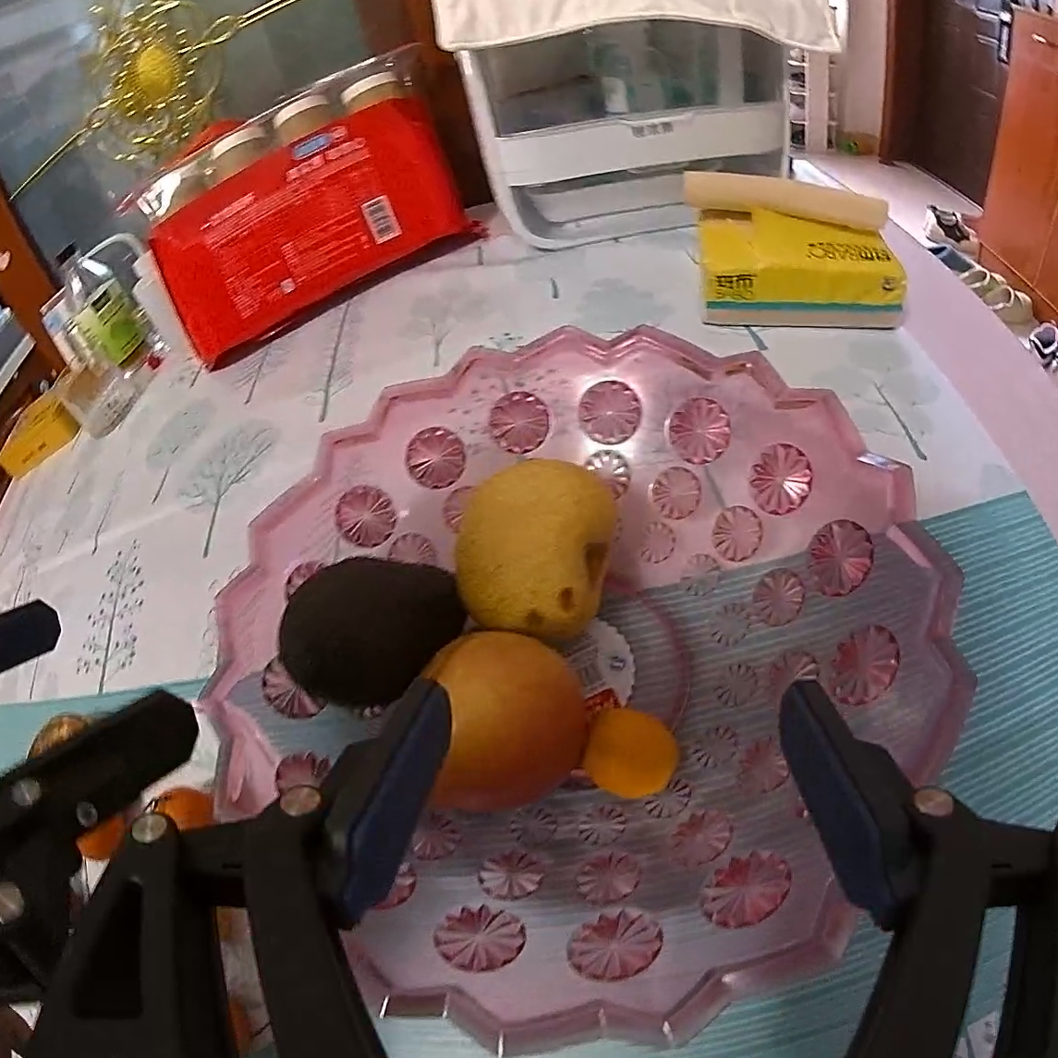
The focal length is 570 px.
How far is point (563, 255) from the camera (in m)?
0.431
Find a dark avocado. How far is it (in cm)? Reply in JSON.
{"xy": [369, 632], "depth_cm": 18.0}
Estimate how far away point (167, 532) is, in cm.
32.0
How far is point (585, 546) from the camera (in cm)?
20.1
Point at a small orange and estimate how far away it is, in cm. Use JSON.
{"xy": [634, 754], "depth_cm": 18.2}
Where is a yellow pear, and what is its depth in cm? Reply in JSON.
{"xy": [540, 544], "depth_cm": 19.4}
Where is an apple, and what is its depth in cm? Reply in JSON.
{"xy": [507, 720], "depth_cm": 15.7}
